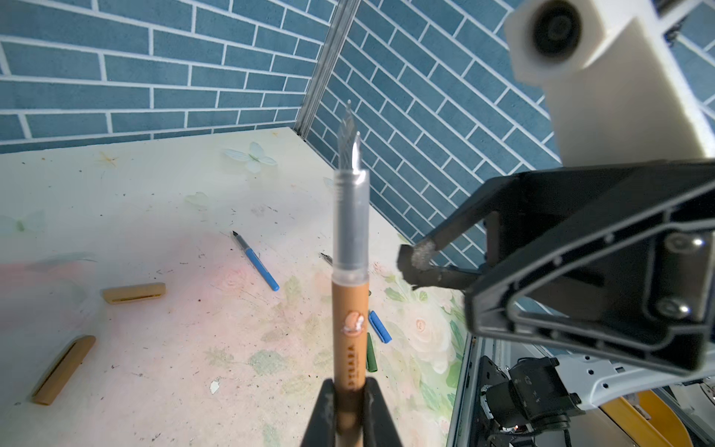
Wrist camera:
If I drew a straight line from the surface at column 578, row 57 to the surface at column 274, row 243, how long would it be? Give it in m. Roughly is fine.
Around 0.43 metres, point to point.
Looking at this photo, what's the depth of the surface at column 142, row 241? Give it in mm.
Around 348 millimetres.
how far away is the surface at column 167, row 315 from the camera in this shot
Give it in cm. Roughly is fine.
I'd say 31 centimetres.
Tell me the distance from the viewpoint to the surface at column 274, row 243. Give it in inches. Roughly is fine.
Close to 18 inches.
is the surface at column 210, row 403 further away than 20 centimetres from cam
Yes
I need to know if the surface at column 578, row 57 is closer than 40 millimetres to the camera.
No
